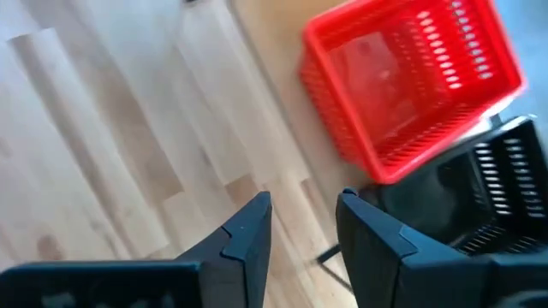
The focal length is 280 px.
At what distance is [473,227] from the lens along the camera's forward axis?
426mm

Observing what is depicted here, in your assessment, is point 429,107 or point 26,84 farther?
point 429,107

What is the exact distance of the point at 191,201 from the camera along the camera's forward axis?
0.342 metres

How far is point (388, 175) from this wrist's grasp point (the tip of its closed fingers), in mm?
217

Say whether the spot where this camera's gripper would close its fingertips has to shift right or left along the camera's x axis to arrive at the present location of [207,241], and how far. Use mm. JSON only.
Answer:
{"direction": "left", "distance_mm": 27}

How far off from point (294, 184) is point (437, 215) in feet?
0.746

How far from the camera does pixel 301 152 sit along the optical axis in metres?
0.388

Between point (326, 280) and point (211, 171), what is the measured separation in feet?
0.734

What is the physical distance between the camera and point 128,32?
32.9 cm

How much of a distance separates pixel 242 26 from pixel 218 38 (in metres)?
0.038

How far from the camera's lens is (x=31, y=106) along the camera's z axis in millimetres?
298

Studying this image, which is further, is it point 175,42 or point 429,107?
point 429,107

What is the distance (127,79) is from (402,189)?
396 millimetres

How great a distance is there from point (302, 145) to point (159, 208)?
201 mm

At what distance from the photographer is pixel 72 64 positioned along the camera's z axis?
1.021ft

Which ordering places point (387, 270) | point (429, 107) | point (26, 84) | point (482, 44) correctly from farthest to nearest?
1. point (429, 107)
2. point (482, 44)
3. point (26, 84)
4. point (387, 270)

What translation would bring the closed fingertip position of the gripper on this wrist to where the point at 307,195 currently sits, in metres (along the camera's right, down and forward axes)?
(0.031, 0.038, 0.279)

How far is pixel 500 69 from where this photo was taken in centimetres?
33.9

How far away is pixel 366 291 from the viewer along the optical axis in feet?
0.255

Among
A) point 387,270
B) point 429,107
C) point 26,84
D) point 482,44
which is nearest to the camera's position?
point 387,270

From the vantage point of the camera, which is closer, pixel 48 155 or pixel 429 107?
pixel 48 155

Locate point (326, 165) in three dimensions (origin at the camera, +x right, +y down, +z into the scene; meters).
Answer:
(0.069, 0.015, 0.398)

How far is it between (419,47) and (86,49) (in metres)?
0.440

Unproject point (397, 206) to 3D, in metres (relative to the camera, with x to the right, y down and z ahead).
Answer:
(0.174, 0.076, 0.403)

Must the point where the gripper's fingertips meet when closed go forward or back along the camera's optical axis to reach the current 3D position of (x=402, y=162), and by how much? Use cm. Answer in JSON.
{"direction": "forward", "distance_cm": 19.9}

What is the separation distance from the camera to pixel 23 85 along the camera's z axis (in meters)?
0.297

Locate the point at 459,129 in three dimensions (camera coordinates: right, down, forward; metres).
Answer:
(0.210, -0.029, 0.319)
